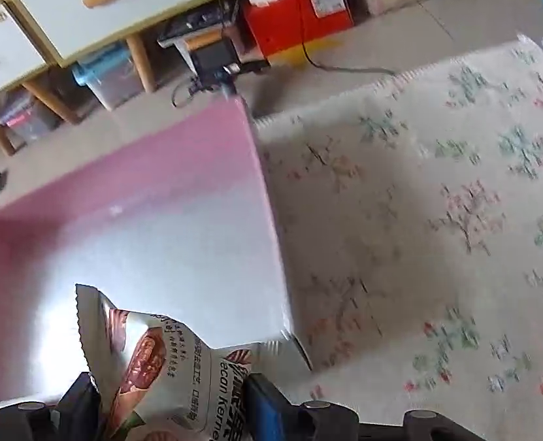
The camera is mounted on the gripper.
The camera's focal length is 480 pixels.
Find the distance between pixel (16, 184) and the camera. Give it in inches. 42.9in.
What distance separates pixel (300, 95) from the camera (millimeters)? 946mm.
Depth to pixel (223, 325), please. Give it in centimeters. 27.9cm.
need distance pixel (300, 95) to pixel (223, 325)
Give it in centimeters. 74.0cm.
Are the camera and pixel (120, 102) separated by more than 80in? No.
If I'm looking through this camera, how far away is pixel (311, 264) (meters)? 0.290m.
